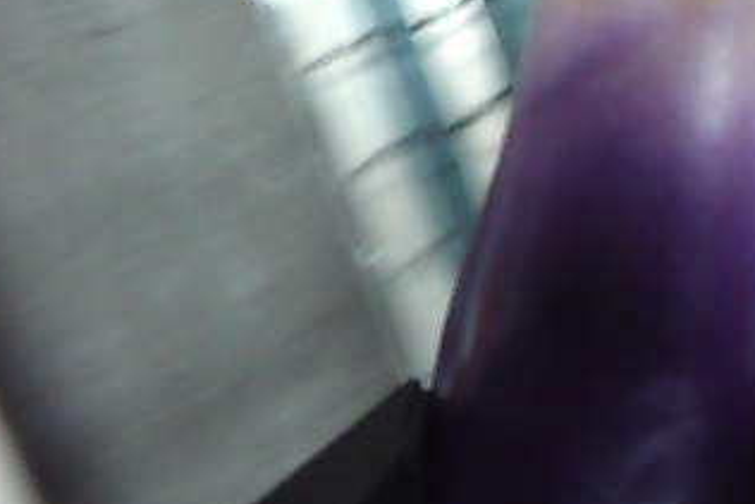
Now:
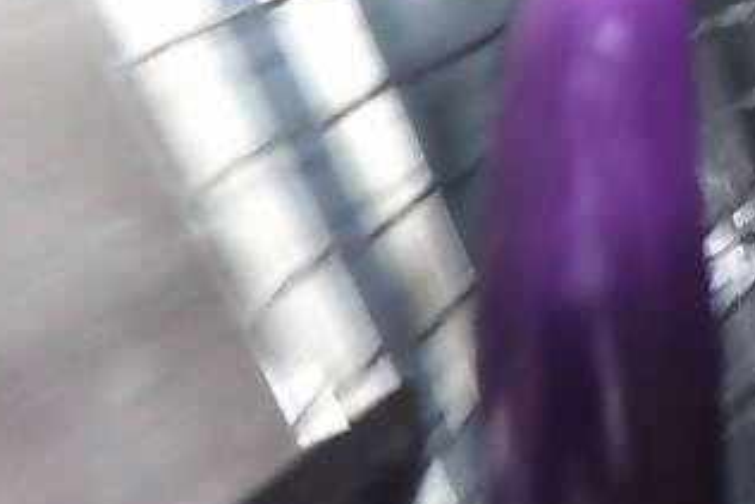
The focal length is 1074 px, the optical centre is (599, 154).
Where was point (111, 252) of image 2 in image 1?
[244, 165]
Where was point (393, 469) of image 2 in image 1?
on the gripper
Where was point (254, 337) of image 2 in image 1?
[364, 255]
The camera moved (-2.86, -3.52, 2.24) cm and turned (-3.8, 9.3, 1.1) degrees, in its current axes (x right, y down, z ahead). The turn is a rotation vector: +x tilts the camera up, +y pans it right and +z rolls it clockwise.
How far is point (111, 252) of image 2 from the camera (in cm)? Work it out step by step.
Match in image 1: (244, 165)
Lens distortion: small
Corrected for the turn = (244, 165) rotated by (3.8, -9.3, -1.1) degrees = (37, 101)
Parallax in y = 101 - 252 = -151 px
Pixels from centre = 101 - 154 = -53 px
Depth = (focal length * move down - pixels from centre * move ahead) / parallax = (1074 * (-3.52) - (-53) * 2.24) / (-151) = (-3780.48 - (-118.72)) / (-151) = -3661.76 / (-151) = 24.3 cm
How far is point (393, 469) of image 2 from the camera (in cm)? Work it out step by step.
Match in image 1: it moves with the camera, so can't triangulate
Estimated depth ~ 10.5 cm
